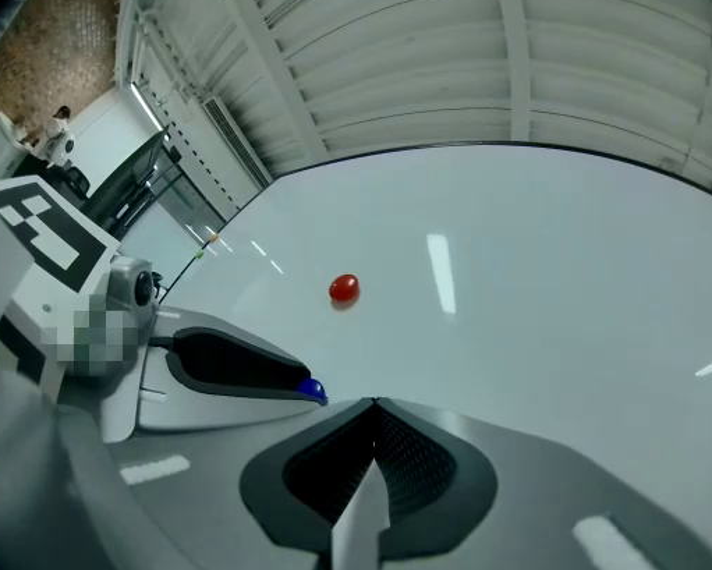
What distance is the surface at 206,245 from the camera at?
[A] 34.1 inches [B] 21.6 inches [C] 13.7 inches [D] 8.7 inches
B
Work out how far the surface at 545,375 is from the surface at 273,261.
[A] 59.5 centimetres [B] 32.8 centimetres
B
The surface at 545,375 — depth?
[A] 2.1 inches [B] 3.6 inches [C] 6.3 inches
B
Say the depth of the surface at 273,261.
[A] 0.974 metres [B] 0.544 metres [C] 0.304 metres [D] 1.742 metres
C
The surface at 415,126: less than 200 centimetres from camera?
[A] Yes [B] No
A
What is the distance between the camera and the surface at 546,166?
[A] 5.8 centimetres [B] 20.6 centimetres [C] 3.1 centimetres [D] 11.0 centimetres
B
